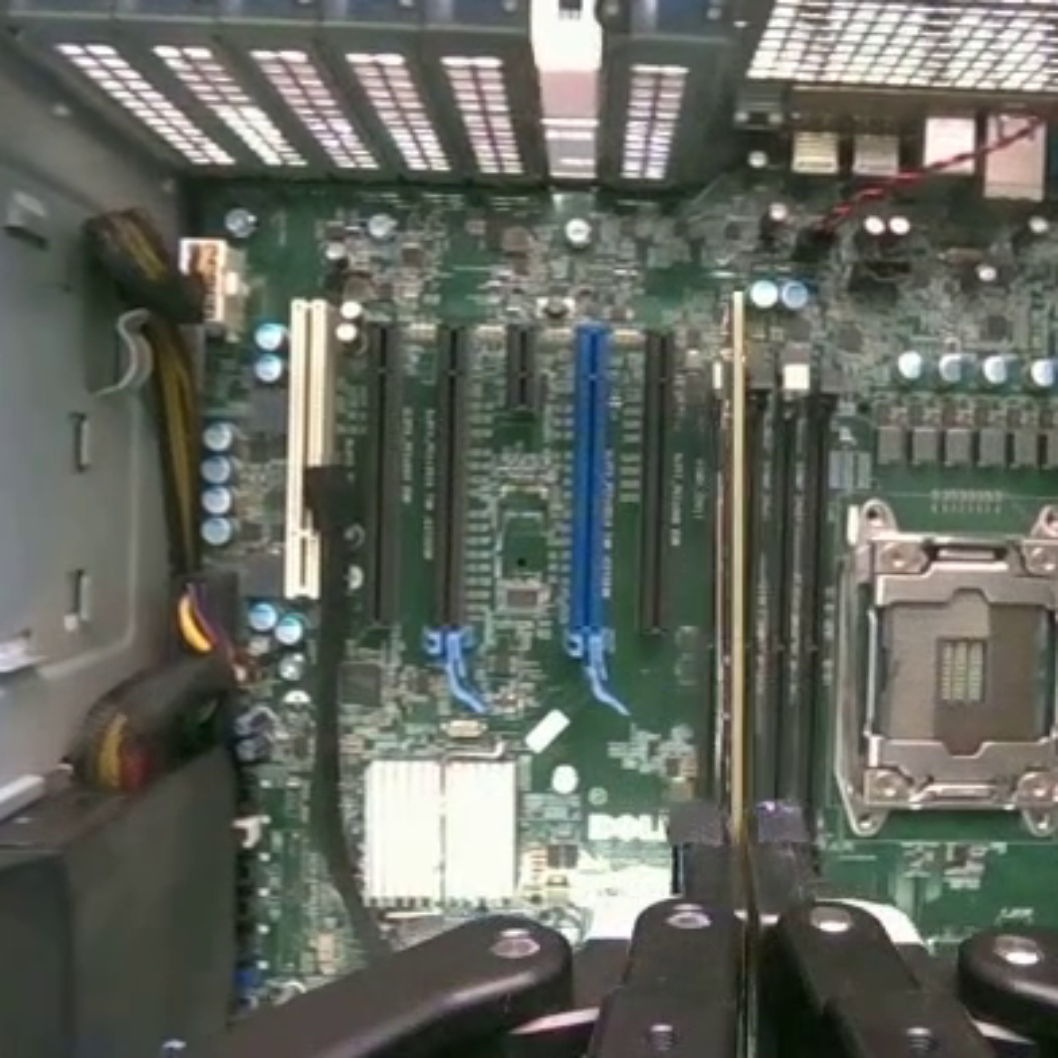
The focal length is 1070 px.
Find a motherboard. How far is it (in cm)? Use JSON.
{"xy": [622, 511], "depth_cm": 32.4}
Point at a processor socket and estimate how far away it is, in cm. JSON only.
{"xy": [962, 624], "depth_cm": 32.6}
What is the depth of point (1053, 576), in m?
0.326
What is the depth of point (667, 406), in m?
0.315
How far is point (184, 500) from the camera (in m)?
0.309
